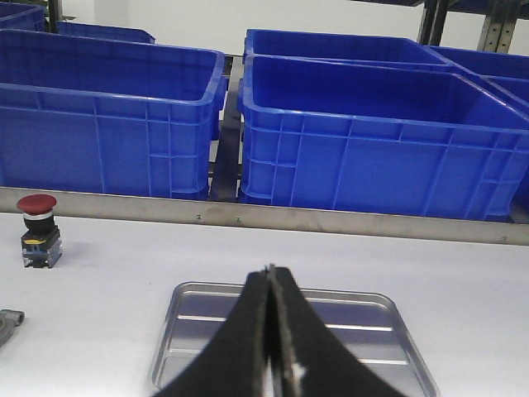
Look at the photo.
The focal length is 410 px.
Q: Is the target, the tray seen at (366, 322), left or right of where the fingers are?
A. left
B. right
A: B. right
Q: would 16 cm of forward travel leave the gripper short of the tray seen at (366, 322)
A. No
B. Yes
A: B. Yes
